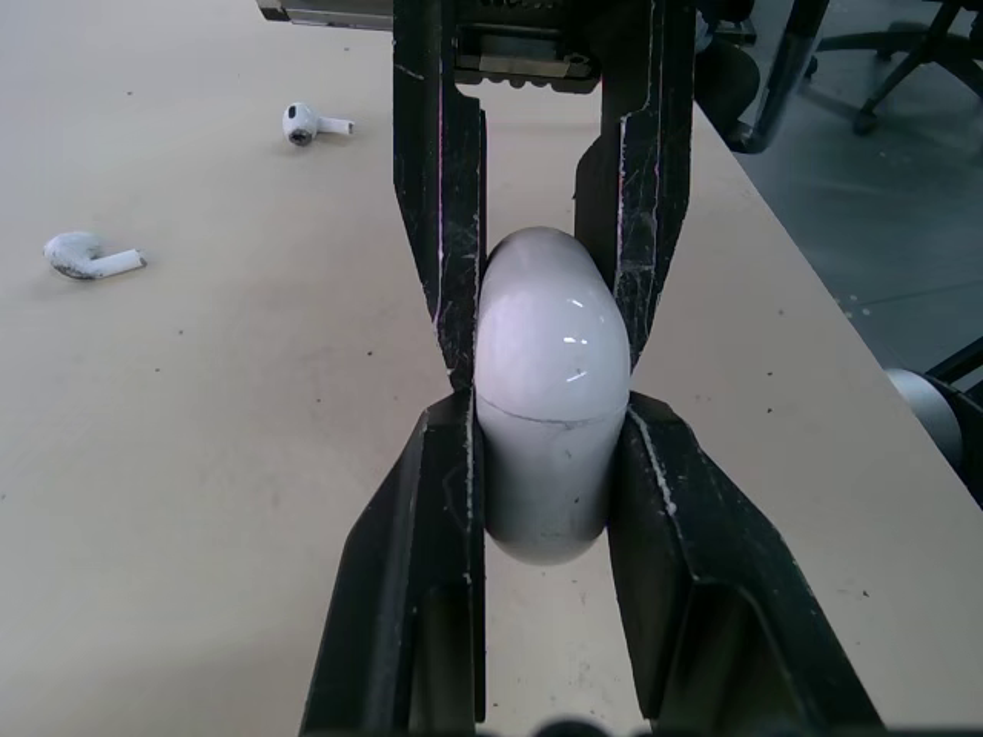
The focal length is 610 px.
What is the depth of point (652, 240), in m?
0.097
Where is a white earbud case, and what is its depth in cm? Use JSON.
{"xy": [550, 369], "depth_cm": 7.1}
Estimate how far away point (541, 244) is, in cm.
9.0
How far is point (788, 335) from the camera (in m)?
0.193
